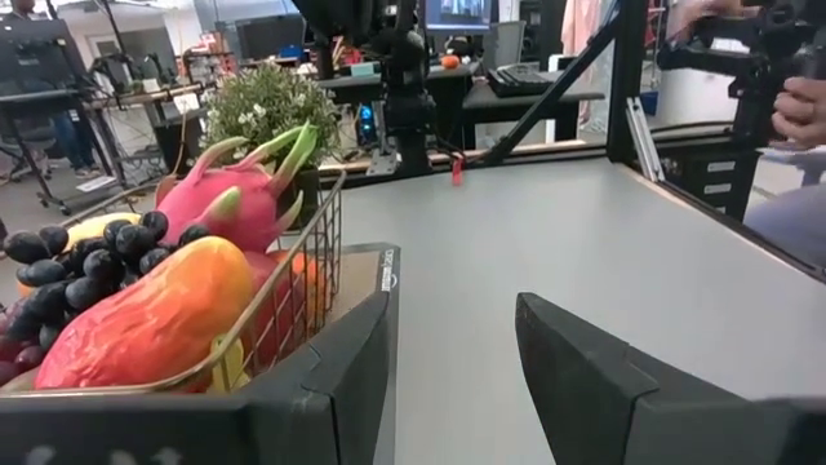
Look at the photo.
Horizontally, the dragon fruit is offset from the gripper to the left.
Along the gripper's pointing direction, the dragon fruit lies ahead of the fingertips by 16 cm.
